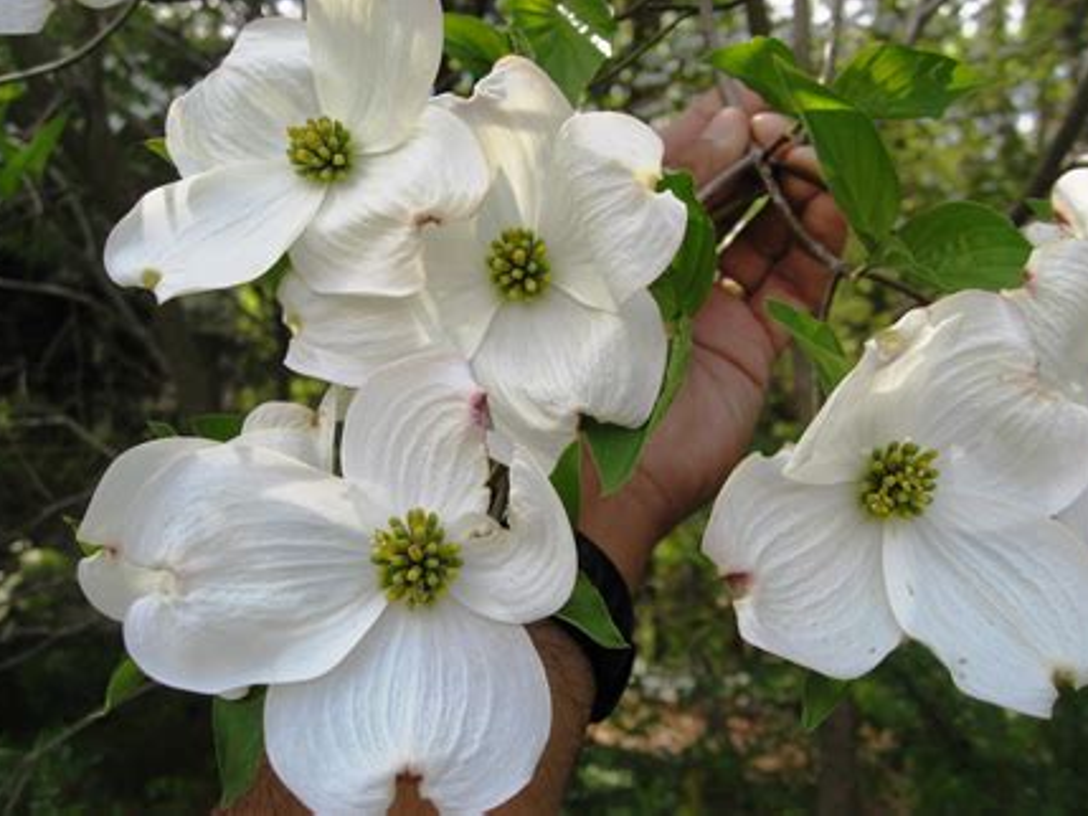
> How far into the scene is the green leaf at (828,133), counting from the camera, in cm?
Approx. 48.9 centimetres
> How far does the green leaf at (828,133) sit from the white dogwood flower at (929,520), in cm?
Approx. 11.1 centimetres
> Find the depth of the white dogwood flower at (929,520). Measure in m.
Approx. 0.495 metres
